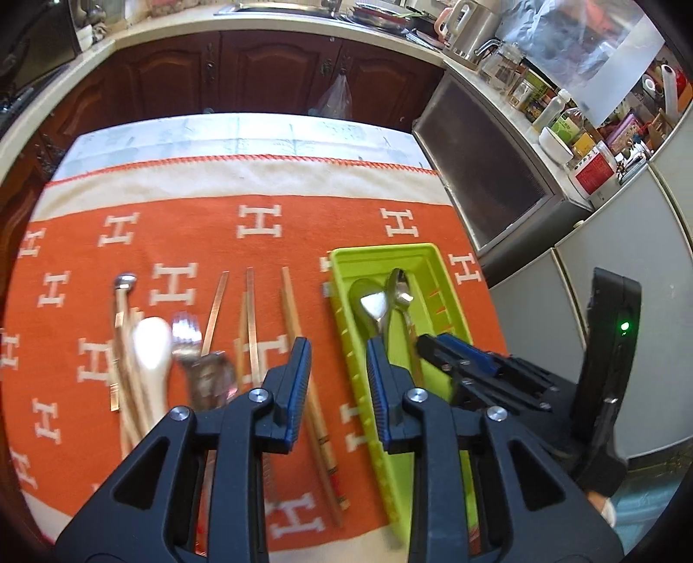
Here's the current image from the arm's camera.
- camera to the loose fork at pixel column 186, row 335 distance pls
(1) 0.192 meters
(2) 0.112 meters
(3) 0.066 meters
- 1
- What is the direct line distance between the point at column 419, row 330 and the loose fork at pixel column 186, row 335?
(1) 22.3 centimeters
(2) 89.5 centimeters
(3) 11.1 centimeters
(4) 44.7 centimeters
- 1
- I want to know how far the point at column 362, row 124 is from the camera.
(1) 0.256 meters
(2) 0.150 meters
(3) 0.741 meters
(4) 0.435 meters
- 4
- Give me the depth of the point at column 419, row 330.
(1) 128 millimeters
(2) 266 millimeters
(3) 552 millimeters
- 2
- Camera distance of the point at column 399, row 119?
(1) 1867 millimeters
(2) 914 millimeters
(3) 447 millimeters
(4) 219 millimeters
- 2
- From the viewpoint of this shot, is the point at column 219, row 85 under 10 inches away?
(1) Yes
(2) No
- 2
